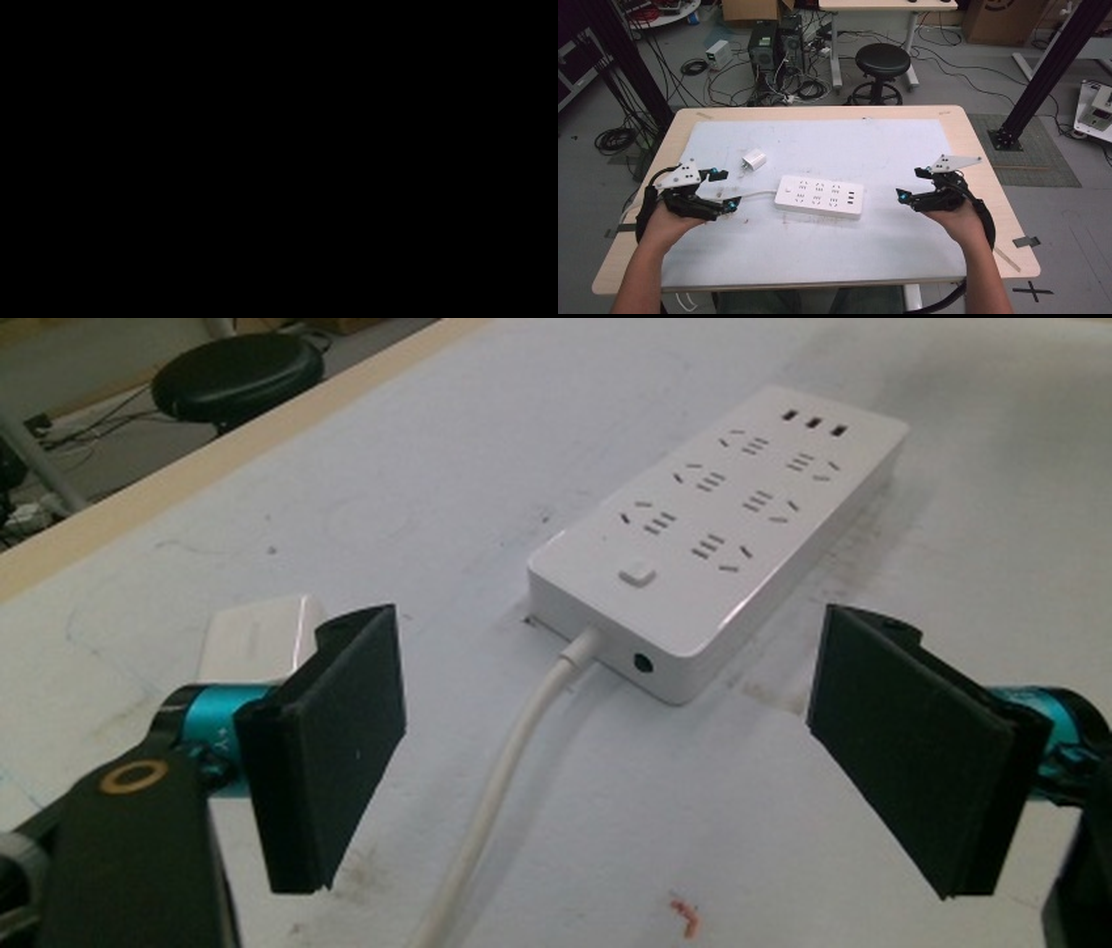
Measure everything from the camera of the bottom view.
The strip at column 728, row 515 is how far from the camera? In m, please. Return JSON. -> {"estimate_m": 0.258}
How far off is the strip at column 728, row 515 from the charger at column 266, row 635? In m, please. Return JSON. -> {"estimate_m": 0.203}
Checking: how far is the charger at column 266, row 635 from my camera right now? In m, please. Return JSON. -> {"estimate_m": 0.226}
